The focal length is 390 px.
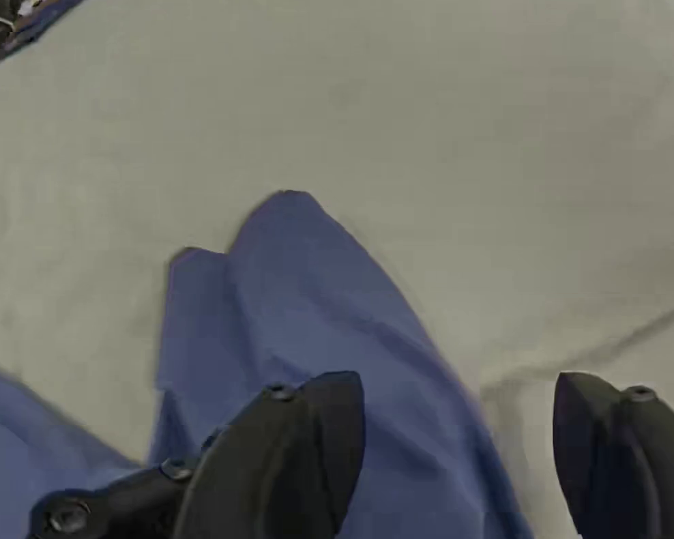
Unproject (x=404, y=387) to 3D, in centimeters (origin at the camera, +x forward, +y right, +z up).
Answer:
(15.9, 2.6, -5.0)

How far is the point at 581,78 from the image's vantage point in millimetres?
220

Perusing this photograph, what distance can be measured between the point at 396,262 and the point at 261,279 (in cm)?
6.8

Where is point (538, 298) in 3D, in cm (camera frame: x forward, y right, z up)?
(16.3, 9.2, -1.6)

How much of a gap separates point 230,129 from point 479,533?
0.288m

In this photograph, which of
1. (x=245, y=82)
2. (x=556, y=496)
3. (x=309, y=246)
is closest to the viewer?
(x=556, y=496)

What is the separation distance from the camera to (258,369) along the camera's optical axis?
202mm

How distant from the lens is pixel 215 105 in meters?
0.302

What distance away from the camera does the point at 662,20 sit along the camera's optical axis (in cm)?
23.4

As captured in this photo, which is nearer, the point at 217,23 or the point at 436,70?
the point at 436,70

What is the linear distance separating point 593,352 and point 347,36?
0.320 m

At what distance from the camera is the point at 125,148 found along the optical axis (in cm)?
30.9

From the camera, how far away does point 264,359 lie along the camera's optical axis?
0.203 meters

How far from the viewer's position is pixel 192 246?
23.1cm

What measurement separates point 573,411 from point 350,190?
163mm

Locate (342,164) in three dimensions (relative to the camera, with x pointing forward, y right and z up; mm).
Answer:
(232, 2, 63)

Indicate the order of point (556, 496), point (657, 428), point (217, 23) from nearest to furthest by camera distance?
1. point (657, 428)
2. point (556, 496)
3. point (217, 23)

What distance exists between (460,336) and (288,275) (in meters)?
0.086

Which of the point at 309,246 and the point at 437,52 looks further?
the point at 437,52

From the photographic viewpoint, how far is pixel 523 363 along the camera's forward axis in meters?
0.153

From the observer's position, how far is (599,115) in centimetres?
20.0

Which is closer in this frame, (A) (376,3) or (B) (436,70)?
(B) (436,70)

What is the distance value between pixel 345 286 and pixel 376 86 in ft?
0.536
